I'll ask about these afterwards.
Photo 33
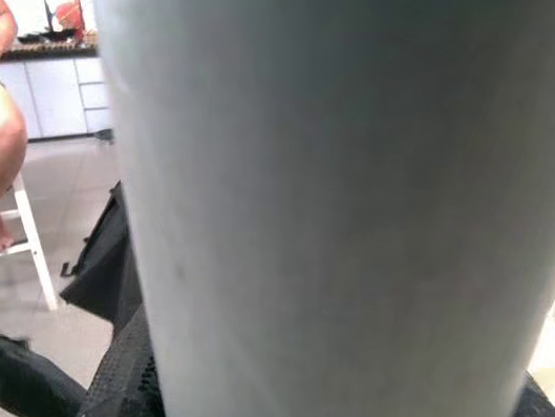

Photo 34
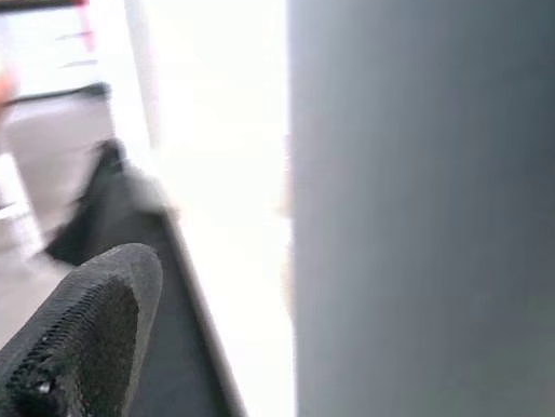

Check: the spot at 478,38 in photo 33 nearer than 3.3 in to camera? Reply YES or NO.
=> YES
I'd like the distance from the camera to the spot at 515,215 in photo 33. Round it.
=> 2 in
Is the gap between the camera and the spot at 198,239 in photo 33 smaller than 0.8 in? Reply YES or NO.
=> NO
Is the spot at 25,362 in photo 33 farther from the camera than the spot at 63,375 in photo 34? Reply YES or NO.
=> YES
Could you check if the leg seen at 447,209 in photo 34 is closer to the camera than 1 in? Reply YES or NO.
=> NO
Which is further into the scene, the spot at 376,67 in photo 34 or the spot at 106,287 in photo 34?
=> the spot at 106,287 in photo 34
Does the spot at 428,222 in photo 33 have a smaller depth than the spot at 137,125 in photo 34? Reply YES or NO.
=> YES
